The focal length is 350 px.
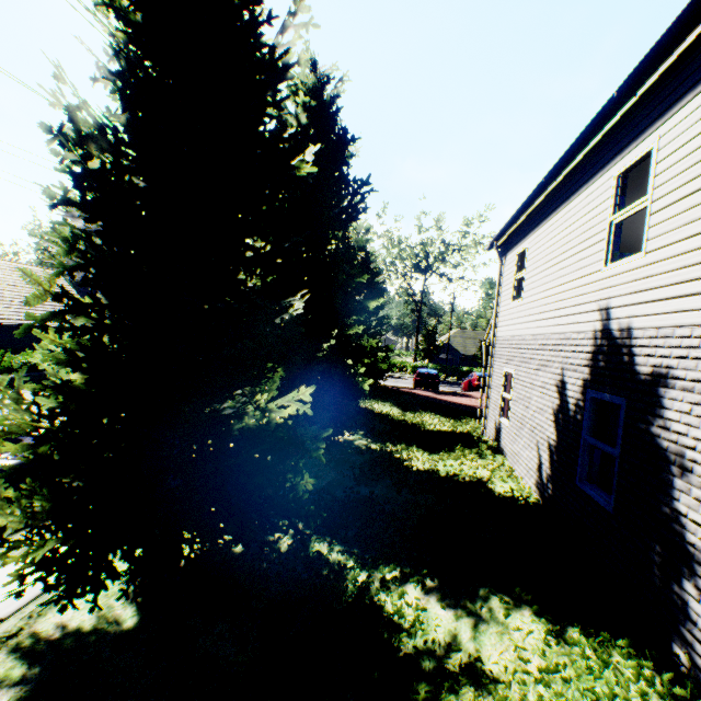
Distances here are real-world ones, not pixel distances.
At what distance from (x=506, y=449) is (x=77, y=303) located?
32.5ft

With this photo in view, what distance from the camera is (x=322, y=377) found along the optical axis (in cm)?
971

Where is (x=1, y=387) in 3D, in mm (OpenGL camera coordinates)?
(-4992, -525, -5016)

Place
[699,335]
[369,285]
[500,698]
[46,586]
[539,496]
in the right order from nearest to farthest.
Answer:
[500,698] → [699,335] → [46,586] → [539,496] → [369,285]

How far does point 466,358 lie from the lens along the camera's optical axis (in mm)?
57938

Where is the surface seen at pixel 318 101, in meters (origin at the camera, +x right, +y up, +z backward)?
(-0.97, 7.47, -10.51)

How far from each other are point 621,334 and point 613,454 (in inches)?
66.9

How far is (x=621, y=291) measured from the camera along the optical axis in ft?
16.7

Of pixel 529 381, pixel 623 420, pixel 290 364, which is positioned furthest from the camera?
pixel 290 364

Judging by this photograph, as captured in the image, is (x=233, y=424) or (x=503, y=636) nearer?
(x=503, y=636)

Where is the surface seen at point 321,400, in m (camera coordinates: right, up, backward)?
(-0.83, -1.42, -9.99)

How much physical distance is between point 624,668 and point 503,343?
28.0 ft

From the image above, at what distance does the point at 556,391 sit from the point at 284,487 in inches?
221

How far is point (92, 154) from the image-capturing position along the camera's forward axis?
4.29 m

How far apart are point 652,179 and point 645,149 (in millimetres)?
562

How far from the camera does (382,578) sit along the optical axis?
5332 millimetres

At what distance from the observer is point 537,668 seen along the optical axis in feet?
11.8

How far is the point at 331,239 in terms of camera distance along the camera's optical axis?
9461 mm

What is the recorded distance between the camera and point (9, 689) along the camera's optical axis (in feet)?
13.7

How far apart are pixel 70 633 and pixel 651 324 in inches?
351

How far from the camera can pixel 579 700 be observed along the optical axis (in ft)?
10.1

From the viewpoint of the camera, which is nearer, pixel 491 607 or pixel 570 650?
pixel 570 650
